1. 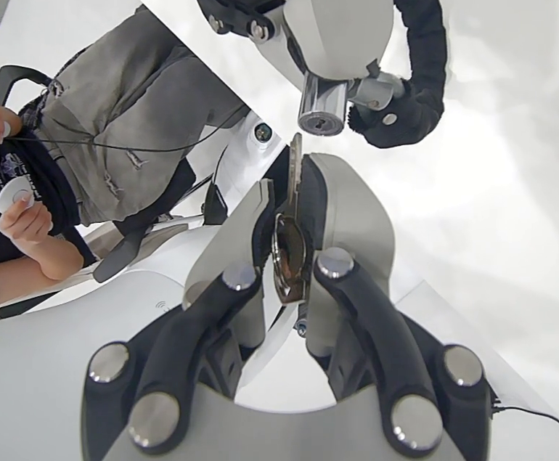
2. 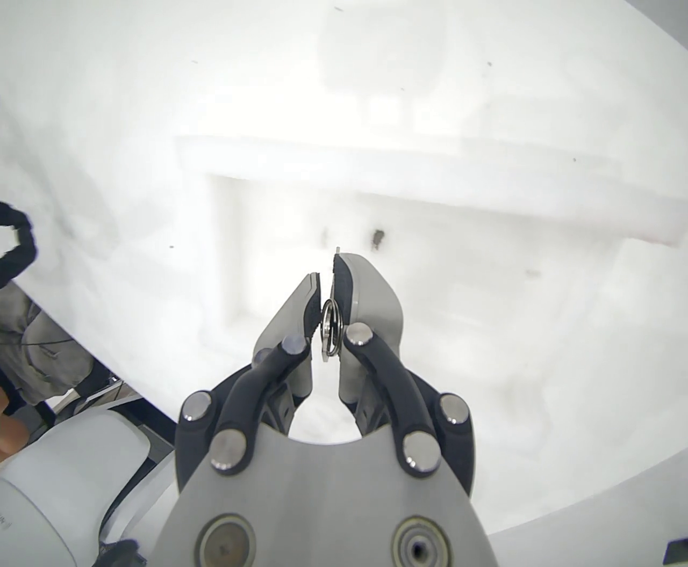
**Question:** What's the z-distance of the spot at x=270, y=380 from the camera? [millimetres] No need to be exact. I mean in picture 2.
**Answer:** About 75 mm.

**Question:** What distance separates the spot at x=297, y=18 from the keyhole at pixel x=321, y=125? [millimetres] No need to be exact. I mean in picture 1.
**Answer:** About 41 mm.

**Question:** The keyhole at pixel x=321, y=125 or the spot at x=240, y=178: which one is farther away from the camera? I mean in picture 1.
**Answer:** The spot at x=240, y=178.

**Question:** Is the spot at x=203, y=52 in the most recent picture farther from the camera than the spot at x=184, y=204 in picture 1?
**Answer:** Nope.

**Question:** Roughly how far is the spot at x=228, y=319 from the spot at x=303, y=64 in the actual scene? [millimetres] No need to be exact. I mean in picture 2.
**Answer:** About 226 mm.

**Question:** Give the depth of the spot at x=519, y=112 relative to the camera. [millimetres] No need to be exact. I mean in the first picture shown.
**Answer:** About 304 mm.

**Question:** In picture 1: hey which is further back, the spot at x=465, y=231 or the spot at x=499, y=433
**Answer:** The spot at x=499, y=433.

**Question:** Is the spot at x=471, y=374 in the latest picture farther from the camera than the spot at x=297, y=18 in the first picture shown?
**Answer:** Yep.

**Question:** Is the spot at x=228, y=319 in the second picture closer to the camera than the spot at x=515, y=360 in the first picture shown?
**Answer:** Yep.

